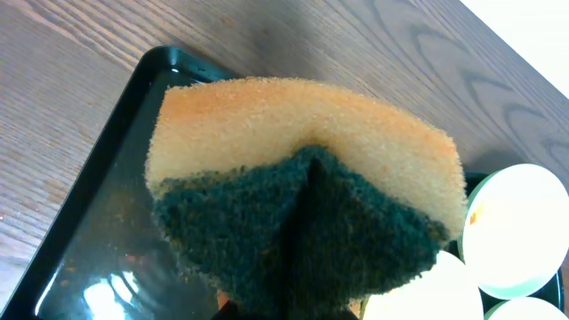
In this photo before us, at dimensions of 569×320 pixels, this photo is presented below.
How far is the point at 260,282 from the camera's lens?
6.5cm

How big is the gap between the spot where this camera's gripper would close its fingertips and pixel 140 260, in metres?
0.224

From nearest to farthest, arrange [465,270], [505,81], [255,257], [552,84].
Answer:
[255,257] → [465,270] → [505,81] → [552,84]

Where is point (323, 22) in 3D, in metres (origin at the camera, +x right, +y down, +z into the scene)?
(0.044, -0.167, 0.348)

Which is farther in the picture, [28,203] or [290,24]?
[290,24]

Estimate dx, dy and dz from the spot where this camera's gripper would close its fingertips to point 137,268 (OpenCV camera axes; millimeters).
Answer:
(-136, 65, 168)

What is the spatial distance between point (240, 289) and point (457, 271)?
1.305 feet

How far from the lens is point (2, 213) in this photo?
0.775ft

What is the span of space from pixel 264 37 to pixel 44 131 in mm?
230

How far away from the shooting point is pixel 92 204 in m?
0.255

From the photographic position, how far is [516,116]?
0.454 m

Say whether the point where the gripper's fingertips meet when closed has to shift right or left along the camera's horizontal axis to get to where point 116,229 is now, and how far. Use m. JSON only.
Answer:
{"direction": "left", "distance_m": 0.154}

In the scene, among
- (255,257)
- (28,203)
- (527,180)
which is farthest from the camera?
(527,180)

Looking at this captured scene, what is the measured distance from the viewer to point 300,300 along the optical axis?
0.066 m

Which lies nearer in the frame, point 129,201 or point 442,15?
point 129,201

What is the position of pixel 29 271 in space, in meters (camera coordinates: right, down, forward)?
(-0.191, 0.082, 0.212)

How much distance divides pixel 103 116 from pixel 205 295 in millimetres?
195

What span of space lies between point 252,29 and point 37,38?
0.196 metres

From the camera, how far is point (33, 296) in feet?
0.752

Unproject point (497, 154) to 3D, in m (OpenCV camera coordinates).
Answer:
(0.319, -0.010, 0.433)

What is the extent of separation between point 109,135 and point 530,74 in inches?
23.98

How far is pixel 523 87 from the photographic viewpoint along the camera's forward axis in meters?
0.463

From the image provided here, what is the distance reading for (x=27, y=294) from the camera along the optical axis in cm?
22.0

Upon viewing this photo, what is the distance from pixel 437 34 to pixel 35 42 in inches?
18.55

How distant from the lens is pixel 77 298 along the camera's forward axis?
247 mm

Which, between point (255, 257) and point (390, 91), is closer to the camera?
point (255, 257)

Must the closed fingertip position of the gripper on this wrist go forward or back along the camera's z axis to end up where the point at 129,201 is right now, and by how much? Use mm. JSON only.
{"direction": "forward", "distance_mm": 170}
